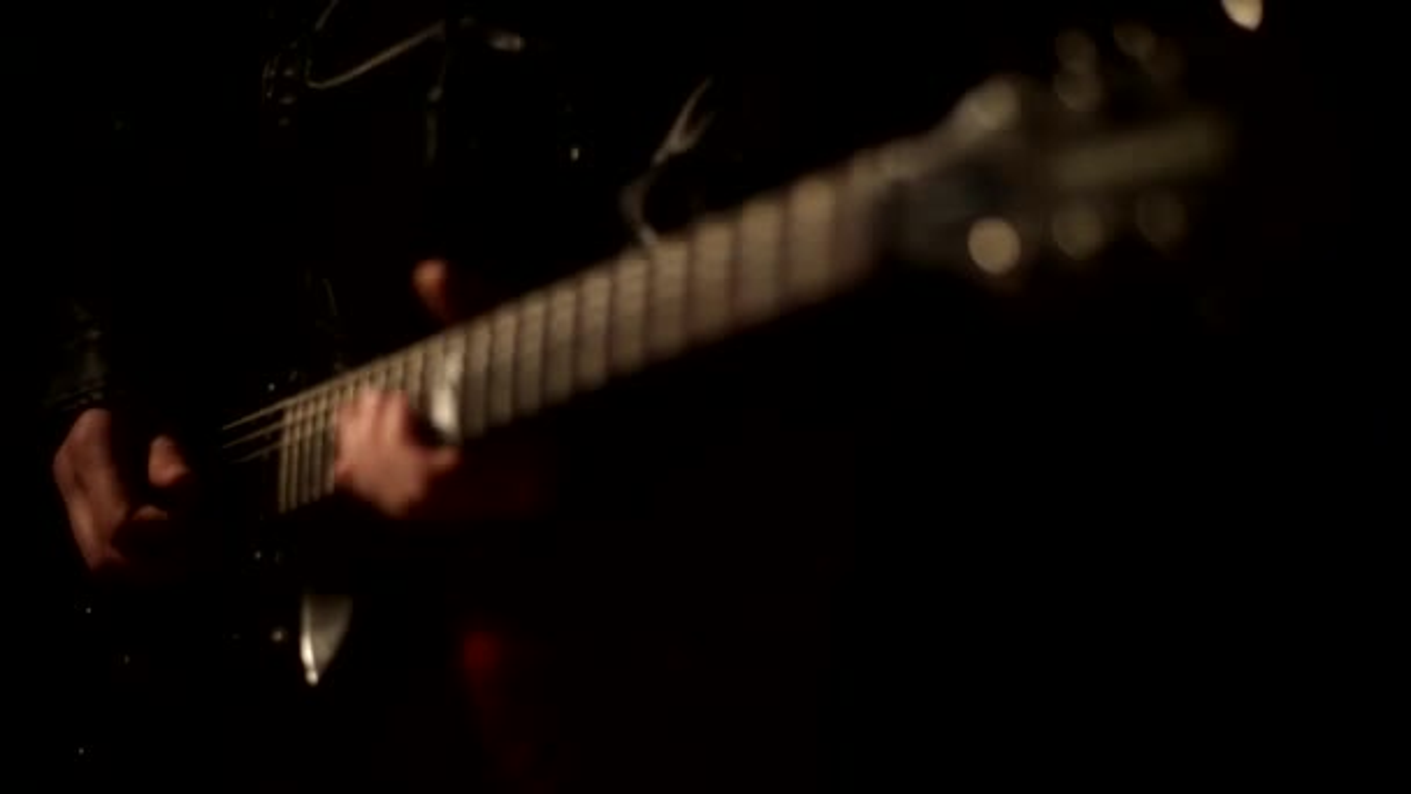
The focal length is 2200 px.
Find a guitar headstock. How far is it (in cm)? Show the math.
Location: (1061, 165)
Opposite edges: (894, 231), (1214, 110)
Size in the image = √((1214 - 894)² + (231 - 110)²) = 342 px
True size ≈ 13.3 cm
Distance = focal length · true size / size in the image = 2200 · 13.3 / 342 = 85.6 cm
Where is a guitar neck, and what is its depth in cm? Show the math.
Location: (595, 326)
Opposite edges: (233, 460), (873, 210)
Size in the image = √((873 - 233)² + (460 - 210)²) = 687 px
True size ≈ 31.4 cm
Distance = focal length · true size / size in the image = 2200 · 31.4 / 687 = 100.6 cm
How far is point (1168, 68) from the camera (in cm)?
83.6
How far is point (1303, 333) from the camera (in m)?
1.029
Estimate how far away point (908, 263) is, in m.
0.882
